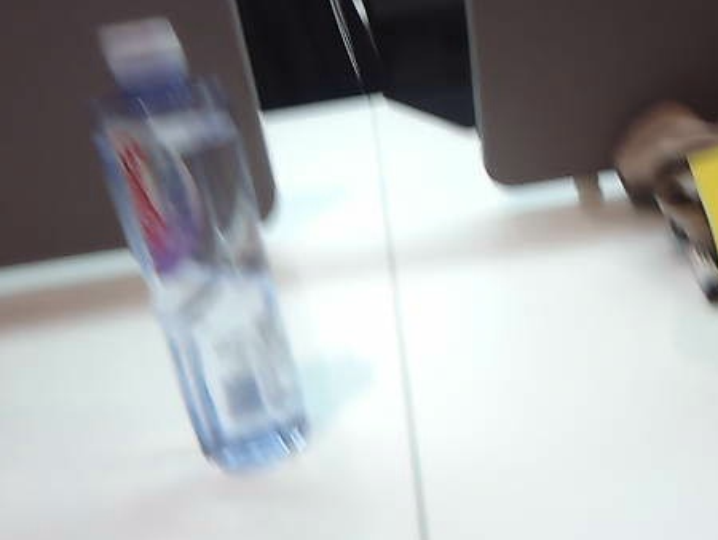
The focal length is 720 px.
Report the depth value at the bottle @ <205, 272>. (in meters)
0.353 meters.
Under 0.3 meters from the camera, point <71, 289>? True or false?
False.
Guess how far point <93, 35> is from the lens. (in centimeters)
63.1 centimeters.
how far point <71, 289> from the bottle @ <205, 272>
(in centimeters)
40.6 centimeters.
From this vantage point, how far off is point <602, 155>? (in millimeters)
674 millimeters.
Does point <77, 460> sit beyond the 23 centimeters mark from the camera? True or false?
True.
